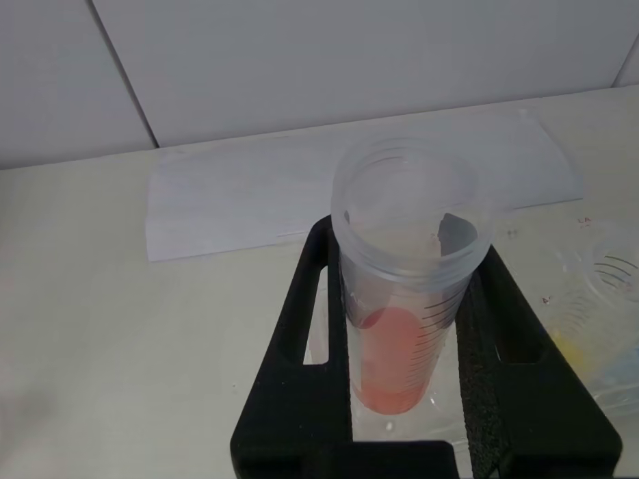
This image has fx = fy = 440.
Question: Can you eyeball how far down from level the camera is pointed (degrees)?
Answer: 53

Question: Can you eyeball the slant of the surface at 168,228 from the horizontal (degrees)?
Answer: 8

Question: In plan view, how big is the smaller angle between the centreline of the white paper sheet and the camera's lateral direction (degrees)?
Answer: 7

